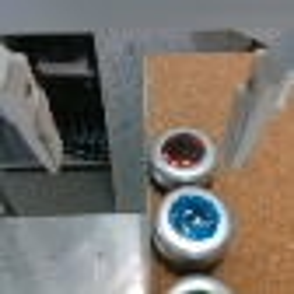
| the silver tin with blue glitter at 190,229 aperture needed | 62 mm |
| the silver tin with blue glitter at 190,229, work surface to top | 43 mm |
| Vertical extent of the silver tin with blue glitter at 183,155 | 41 mm |
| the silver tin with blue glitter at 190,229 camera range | 300 mm |
